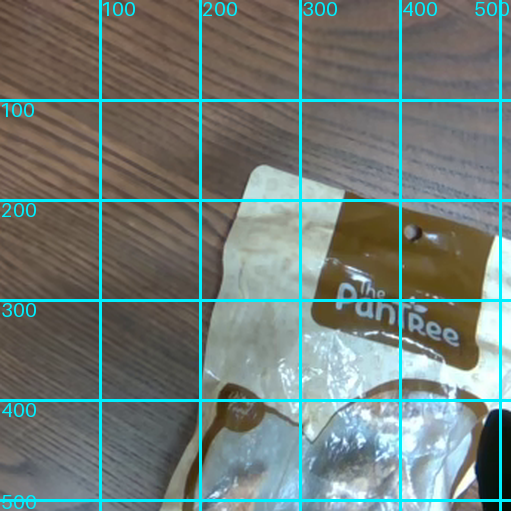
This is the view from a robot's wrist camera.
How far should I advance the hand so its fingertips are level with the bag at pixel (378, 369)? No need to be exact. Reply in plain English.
9 centimeters forward.
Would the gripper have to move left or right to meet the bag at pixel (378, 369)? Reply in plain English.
The bag at pixel (378, 369)? right.
